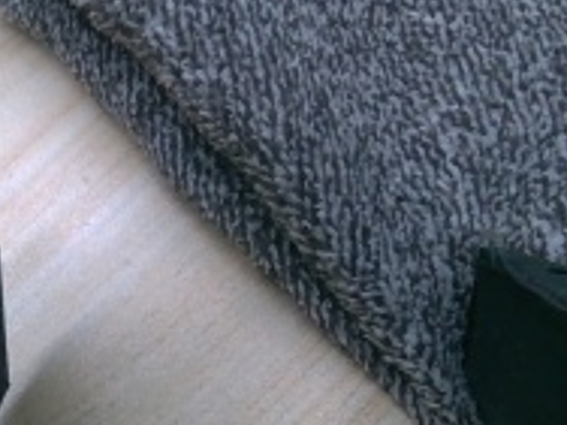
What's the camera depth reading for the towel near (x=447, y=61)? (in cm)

about 11.5 cm

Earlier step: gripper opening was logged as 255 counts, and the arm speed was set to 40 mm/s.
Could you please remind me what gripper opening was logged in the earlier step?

The gripper opening was logged as 255 counts.

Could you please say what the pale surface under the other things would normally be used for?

A flat surface like this is normally used for resting or working on things.

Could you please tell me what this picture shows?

It is a close-up of dark grey, flecked knitted fabric with a seamed edge, lying on a pale wood-grain surface.

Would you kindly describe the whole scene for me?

A piece of mottled grey fabric fills the upper right, and its stitched edge runs diagonally down from the upper left. Beneath it is a light surface with a faint wood grain, visible at the lower left. Dark shapes, probably the gripper's fingers, show at the left and right edges.

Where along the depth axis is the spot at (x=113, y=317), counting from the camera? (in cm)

about 11.2 cm

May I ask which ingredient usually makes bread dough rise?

Yeast

